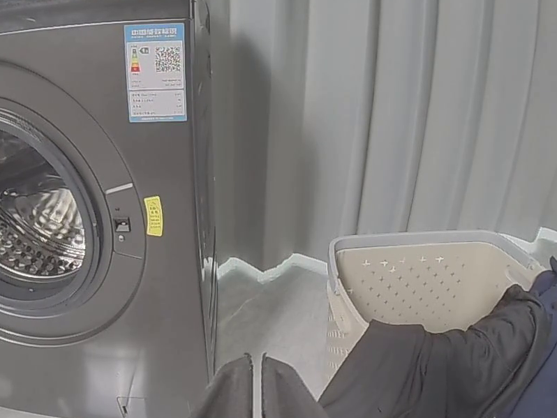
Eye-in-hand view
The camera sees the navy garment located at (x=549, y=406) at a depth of 41.4 centimetres.
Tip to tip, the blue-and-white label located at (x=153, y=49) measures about 11.1 centimetres.
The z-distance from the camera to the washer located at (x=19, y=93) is 39.8 centimetres.
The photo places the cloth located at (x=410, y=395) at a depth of 41.0 centimetres.
